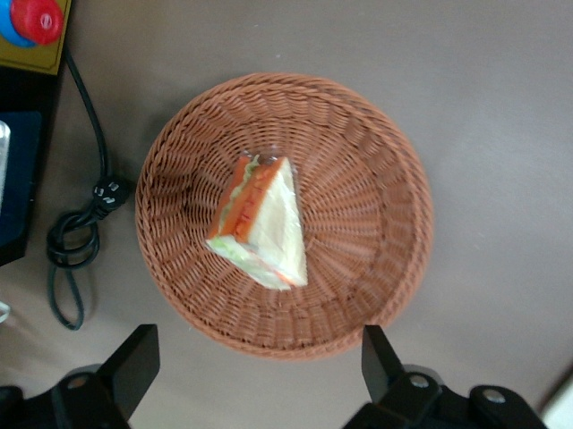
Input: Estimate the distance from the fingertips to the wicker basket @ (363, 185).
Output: 0.232 metres
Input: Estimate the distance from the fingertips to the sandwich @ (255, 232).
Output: 0.113 metres
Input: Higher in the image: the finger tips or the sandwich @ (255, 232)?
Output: the sandwich @ (255, 232)
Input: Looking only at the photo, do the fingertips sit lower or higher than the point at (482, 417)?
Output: higher
